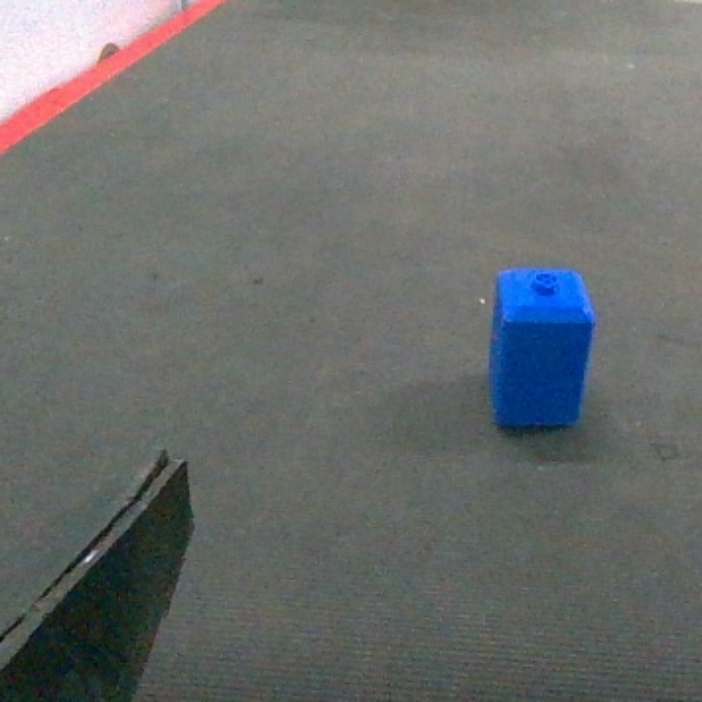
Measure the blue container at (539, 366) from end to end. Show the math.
Physical size: about 8.4 cm
Opposite edges: (535, 427), (548, 270)
Apparent size = sqrt((548 - 535)^2 + (427 - 270)^2) = 158 px
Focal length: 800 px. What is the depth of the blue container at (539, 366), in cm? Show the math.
Depth = focal length * physical size / apparent size = 800 * 8.4 / 158 = 42.5 cm
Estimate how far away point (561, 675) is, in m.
0.310
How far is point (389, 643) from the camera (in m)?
0.318
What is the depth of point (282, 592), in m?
0.334
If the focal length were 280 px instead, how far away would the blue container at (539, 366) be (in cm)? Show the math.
Depth = focal length * physical size / apparent size = 280 * 8.4 / 158 = 14.9 cm
